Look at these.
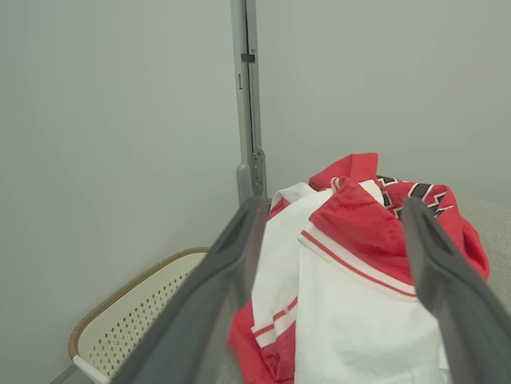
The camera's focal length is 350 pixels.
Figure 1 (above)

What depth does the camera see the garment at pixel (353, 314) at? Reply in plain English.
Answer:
Somewhere near 241 millimeters.
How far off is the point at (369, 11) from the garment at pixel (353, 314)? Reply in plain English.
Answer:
About 658 millimeters apart.
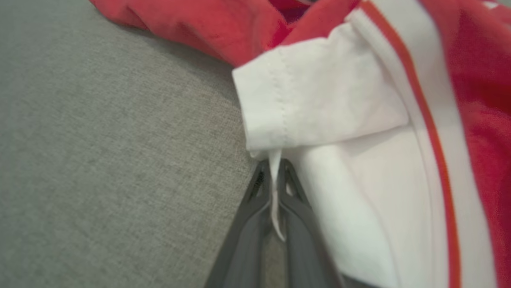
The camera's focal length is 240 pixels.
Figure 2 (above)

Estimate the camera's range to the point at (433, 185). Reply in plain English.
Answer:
Somewhere near 86 millimeters.
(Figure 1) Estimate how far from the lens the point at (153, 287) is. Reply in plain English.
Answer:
I'd estimate 698 millimeters.
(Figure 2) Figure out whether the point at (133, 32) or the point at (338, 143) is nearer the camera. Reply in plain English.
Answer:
Looks like the point at (338, 143).
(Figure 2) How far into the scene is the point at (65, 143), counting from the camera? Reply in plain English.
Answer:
The camera is 123 millimeters from the point at (65, 143).
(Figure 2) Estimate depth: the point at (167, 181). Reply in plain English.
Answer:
The camera is 106 millimeters from the point at (167, 181).
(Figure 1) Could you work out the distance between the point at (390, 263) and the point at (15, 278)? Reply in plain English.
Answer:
~488 millimeters
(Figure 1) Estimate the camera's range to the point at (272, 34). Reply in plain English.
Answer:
The camera is 827 millimeters from the point at (272, 34).
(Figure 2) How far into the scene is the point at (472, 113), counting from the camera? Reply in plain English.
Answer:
Maybe 88 millimeters.
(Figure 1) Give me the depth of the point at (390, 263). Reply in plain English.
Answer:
It's roughly 268 millimeters from the lens.
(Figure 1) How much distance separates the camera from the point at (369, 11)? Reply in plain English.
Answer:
That's 676 millimeters.
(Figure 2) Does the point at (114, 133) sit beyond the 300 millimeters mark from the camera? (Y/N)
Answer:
N.
